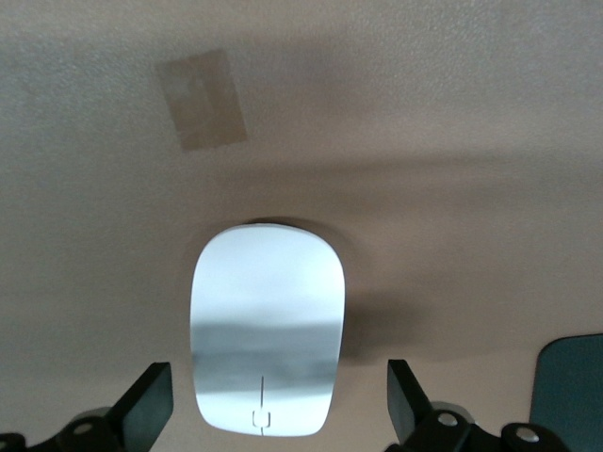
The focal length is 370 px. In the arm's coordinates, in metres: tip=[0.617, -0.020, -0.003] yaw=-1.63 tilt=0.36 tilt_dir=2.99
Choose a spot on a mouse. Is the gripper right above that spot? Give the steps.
Mouse: pixel (268, 289)
Going straight down, the gripper lands at: (281, 368)
Gap right in the picture ≈ -0.003 m
Gap up in the picture ≈ 0.045 m
Picture right, in the arm's axes = (cos(yaw), sin(yaw)) = (cos(-1.63), sin(-1.63)) = (-0.059, -0.998)
Picture up, in the arm's axes = (-sin(yaw), cos(yaw)) = (0.998, -0.059)
Move = gap right × picture right + gap up × picture up = -0.003 × (-0.059, -0.998) + 0.045 × (0.998, -0.059) = (0.045, 0.000) m
Target = tip + move = (0.617, -0.020) + (0.045, 0.000) = (0.662, -0.020) m
Length of the move = √(0.045² + 0.000²) = 0.045 m
Lined up (within 0.02 m)? 0.045 ≥ 0.02, so no
